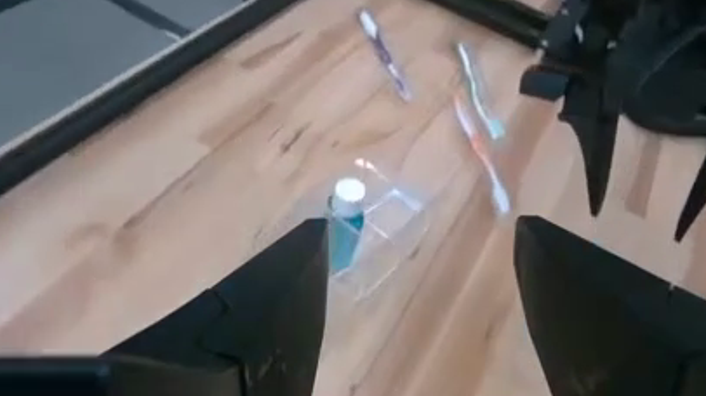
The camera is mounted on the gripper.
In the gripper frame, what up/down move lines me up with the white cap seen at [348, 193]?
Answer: 12.1 centimetres down
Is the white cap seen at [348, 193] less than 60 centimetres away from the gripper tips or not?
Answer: Yes
